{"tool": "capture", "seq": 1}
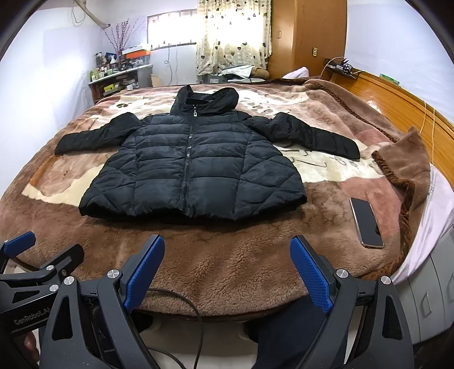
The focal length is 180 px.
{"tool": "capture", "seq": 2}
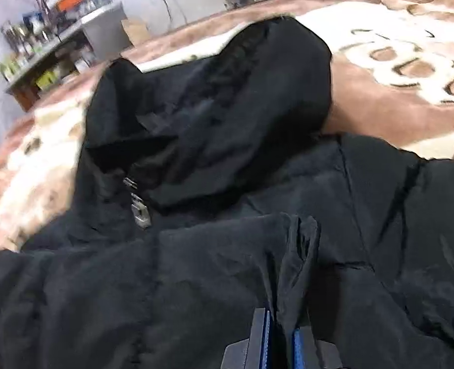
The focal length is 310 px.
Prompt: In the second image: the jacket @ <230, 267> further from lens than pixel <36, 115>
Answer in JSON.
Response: {"result": false}

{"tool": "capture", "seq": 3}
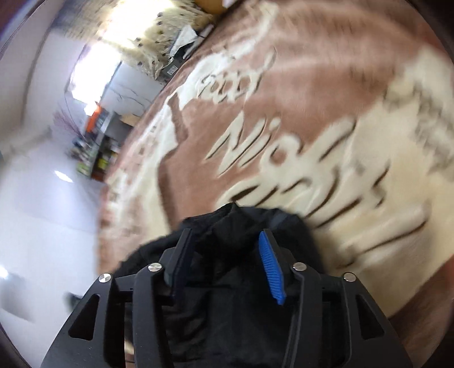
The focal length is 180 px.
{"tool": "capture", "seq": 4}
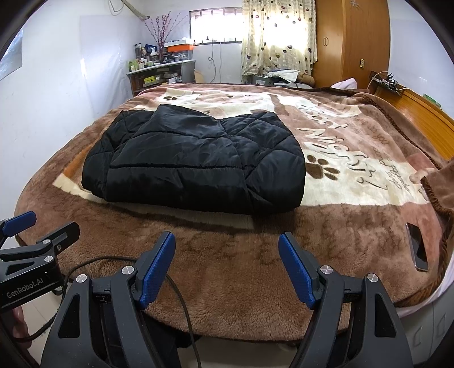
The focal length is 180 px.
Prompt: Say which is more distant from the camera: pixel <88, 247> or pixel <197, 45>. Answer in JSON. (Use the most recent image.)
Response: {"result": "pixel <197, 45>"}

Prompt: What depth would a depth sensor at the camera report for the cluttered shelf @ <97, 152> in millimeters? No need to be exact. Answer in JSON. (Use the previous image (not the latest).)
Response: {"result_mm": 1527}

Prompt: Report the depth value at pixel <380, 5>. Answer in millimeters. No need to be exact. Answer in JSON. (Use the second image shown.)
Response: {"result_mm": 540}

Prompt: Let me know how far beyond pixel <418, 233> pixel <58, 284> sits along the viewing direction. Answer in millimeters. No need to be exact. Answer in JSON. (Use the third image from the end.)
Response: {"result_mm": 43}

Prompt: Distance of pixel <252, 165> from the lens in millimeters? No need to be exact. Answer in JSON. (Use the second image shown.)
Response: {"result_mm": 224}

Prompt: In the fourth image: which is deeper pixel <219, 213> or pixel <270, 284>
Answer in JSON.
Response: {"result": "pixel <219, 213>"}

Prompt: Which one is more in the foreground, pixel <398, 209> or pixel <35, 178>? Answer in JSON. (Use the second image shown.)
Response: {"result": "pixel <398, 209>"}

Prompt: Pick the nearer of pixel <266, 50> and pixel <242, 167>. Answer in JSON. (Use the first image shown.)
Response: {"result": "pixel <242, 167>"}

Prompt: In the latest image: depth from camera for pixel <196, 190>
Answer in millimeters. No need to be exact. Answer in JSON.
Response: {"result_mm": 271}

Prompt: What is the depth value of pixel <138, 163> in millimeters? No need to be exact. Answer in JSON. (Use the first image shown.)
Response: {"result_mm": 410}

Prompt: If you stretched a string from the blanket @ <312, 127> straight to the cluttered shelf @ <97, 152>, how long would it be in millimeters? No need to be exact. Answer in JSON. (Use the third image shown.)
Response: {"result_mm": 2054}

